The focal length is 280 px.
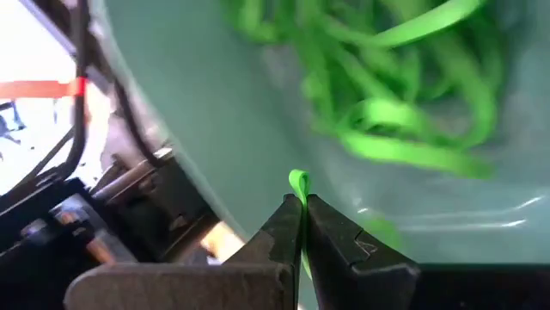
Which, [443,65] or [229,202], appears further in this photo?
[229,202]

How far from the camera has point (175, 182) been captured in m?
0.13

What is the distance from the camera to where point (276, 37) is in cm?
10.5

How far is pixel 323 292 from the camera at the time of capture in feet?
0.25

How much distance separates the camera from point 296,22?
100 mm

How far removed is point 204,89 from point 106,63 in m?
0.11

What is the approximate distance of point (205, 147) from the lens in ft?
0.34

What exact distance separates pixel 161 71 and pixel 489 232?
0.14 meters

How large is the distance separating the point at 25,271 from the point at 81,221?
3.5cm

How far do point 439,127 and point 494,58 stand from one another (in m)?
0.03

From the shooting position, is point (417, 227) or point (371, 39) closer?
point (371, 39)

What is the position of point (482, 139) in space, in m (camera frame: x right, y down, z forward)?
(0.067, -0.006, 0.090)

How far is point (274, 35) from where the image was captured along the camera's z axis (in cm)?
10.4

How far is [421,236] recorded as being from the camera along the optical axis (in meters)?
0.13

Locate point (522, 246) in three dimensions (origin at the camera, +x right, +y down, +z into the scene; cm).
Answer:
(9.7, 3.5, 10.9)

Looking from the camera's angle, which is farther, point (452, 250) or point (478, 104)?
point (452, 250)

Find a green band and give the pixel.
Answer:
[298,182]

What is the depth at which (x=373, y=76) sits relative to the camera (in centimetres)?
8.8
